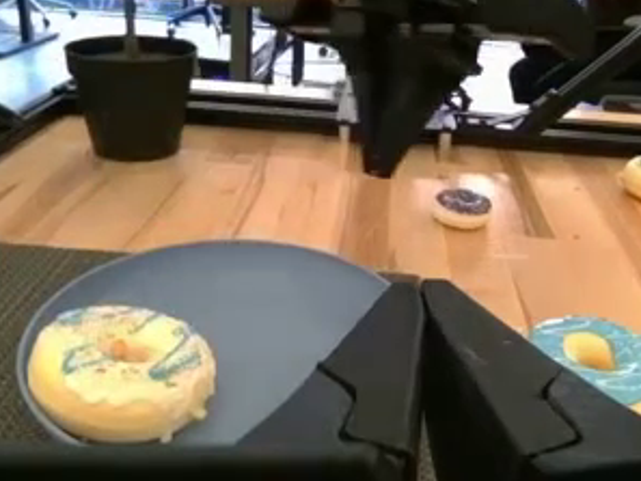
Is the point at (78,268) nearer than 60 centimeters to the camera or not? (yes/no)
yes
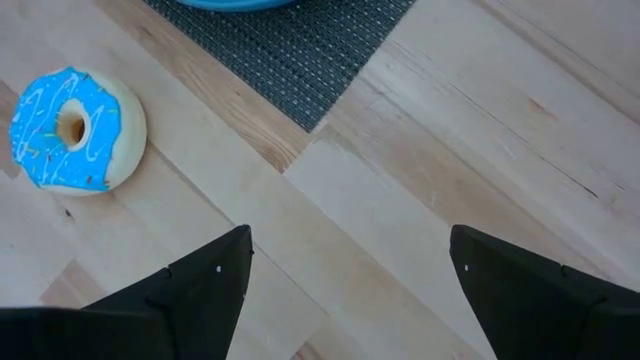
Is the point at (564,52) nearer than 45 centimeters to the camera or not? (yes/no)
yes
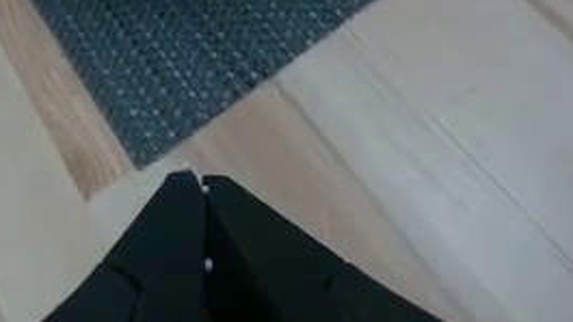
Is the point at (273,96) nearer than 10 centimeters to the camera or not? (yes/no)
no
